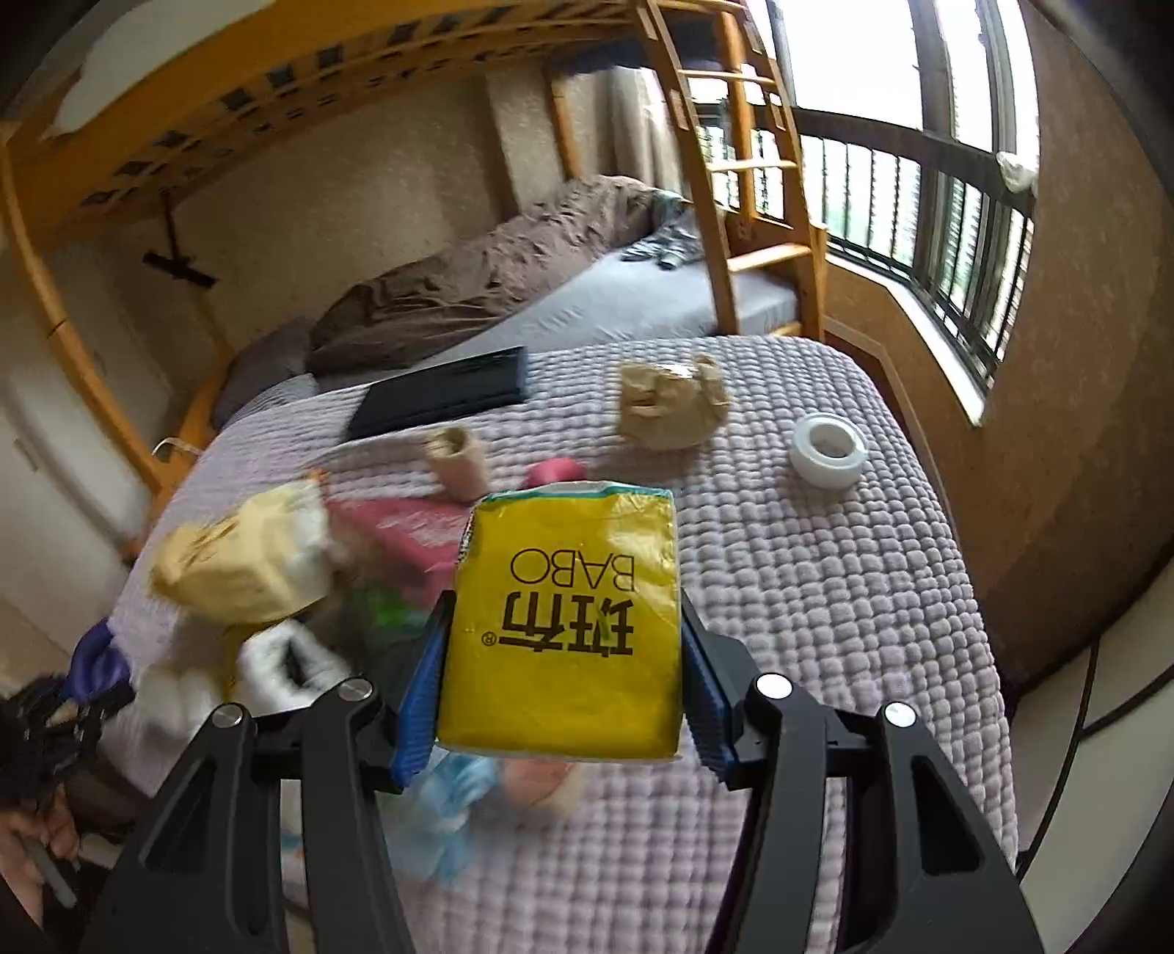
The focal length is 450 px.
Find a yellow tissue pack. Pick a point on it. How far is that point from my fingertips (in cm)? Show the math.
Where the fingertips would meet: at (569, 619), depth ≈ 12.9 cm
Yellow tissue pack: at (566, 624), depth ≈ 9.8 cm
Forward = object depth − fingertip depth = 9.8 − 12.9 = -3.1 cm
Right of the fingertips ≈ -0.1 cm
Down from the fingertips ≈ -0.8 cm
Straight-line distance = √(forward² + right² + down²) = √((-3.1)² + (-0.1)² + (-0.8)²) = 3.2 cm
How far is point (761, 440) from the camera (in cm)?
25.7
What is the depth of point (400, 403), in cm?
34.8
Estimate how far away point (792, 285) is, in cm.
121.6
